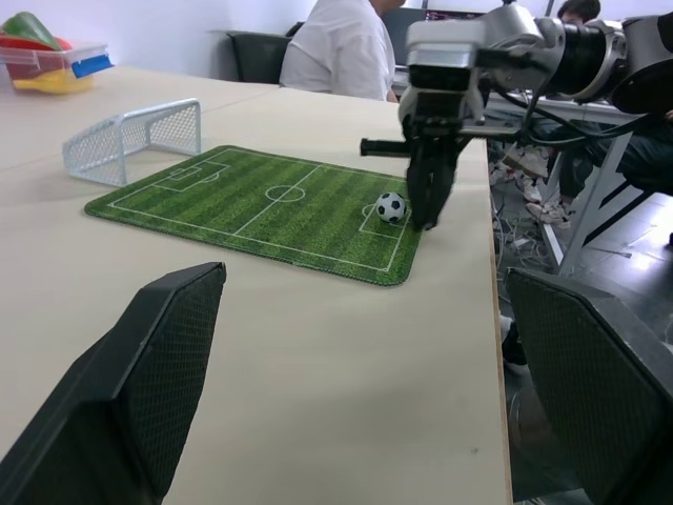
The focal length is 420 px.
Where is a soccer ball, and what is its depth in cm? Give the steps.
Location: (391, 205)
Edges: (377, 200), (404, 214)
Apparent size = sqrt((404 - 377)^2 + (214 - 200)^2) = 30 px
Real size: about 2.2 cm
Distance from the camera = focal length * real size / apparent size = 420 * 2.2 / 30 = 30.8 cm
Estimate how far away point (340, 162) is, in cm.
43.9
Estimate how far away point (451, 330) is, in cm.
21.5
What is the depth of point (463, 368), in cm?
19.1
